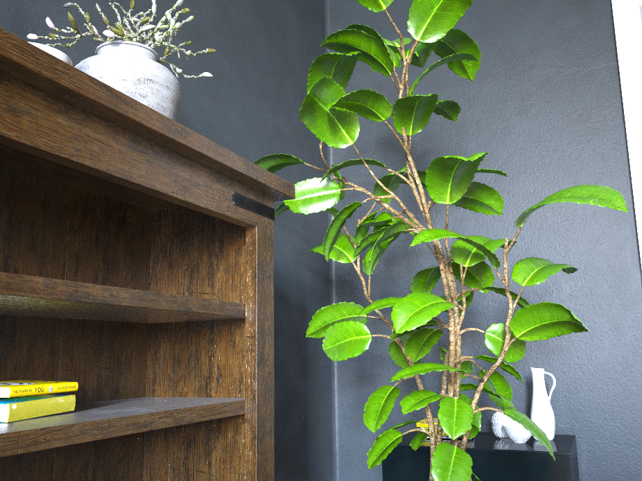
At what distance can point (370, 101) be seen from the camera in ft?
5.60

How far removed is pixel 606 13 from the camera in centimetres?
269

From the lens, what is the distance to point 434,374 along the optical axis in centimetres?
274

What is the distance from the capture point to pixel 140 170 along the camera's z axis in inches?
45.7

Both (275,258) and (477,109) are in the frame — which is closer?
(275,258)

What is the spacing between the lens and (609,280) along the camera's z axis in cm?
251

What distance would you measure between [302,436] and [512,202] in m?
1.37

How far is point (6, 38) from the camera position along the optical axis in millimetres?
862

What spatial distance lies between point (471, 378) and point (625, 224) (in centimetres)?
91

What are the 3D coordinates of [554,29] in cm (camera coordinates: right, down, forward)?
(106, -96, 277)

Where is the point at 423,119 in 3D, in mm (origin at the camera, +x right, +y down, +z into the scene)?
(302, -355, 1801)

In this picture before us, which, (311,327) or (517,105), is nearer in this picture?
(311,327)

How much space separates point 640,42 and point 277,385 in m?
2.09

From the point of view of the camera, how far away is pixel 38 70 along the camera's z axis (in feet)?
2.98

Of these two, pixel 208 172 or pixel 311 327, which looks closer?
pixel 208 172

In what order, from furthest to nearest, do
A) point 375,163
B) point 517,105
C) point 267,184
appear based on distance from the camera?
1. point 517,105
2. point 375,163
3. point 267,184

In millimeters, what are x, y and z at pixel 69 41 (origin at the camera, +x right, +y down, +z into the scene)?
(-651, -514, 1601)

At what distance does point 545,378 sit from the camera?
2553 millimetres

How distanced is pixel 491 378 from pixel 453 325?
0.22 metres

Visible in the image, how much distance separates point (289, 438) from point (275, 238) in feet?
2.67

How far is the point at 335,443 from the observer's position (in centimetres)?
288

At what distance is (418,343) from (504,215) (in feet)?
3.81

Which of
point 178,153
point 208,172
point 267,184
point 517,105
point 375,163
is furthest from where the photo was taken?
point 517,105
